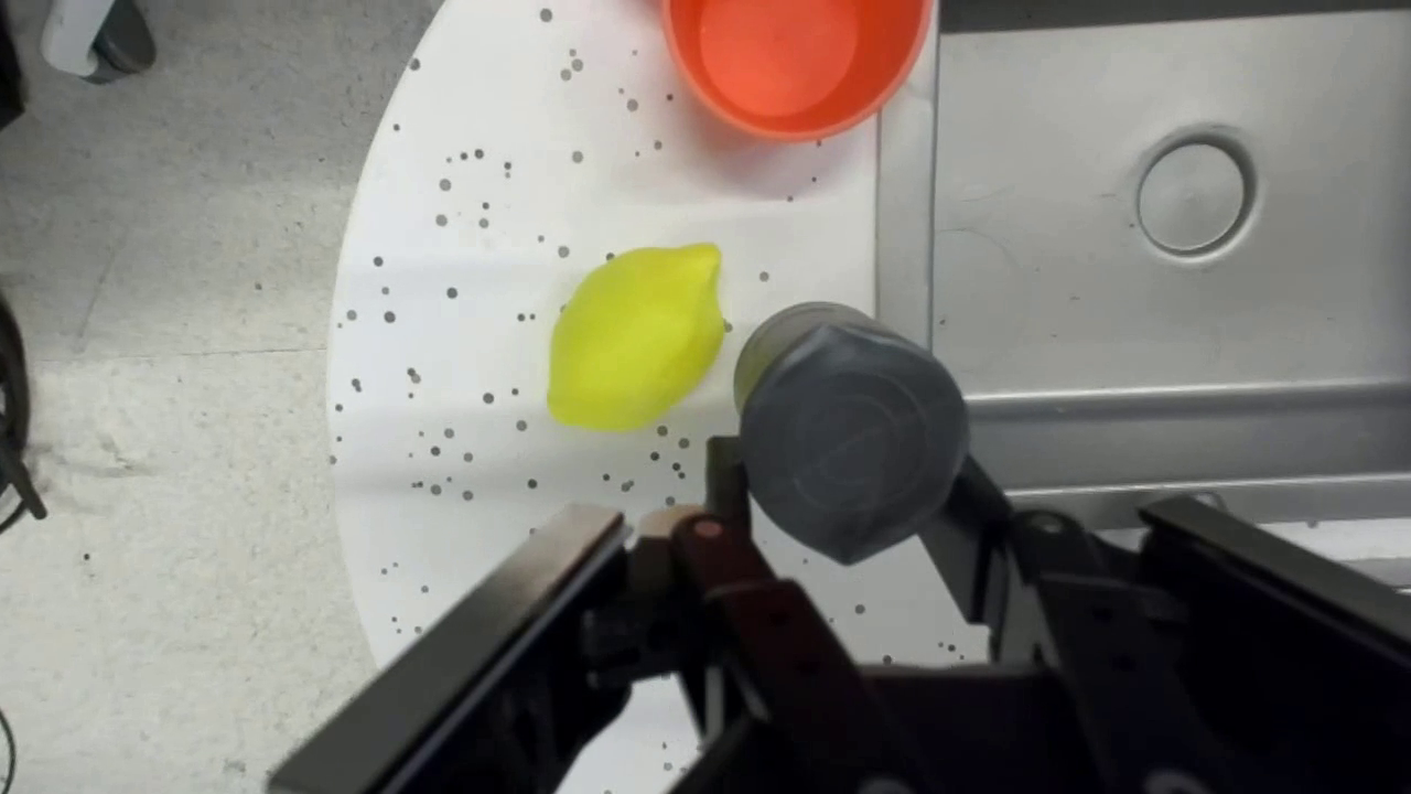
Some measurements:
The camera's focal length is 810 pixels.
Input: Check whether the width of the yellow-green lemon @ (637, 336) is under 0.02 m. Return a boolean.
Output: False
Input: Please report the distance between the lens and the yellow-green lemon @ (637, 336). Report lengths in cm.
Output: 20.0 cm
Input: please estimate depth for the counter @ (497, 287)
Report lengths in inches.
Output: 9.1 in
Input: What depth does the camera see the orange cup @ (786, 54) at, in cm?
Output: 21.2 cm
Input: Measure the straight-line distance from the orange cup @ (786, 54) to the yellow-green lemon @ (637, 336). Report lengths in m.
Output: 0.085 m
